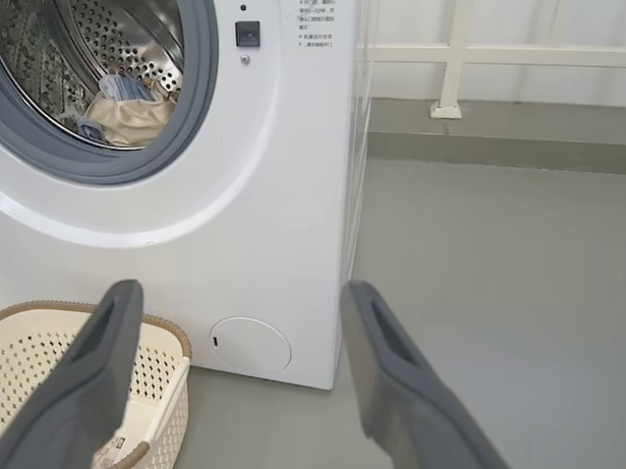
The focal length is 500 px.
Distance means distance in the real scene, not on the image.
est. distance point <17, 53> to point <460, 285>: 75.8cm.
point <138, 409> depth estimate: 59.1cm.
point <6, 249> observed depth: 58.4cm.
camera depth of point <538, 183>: 116.1cm.
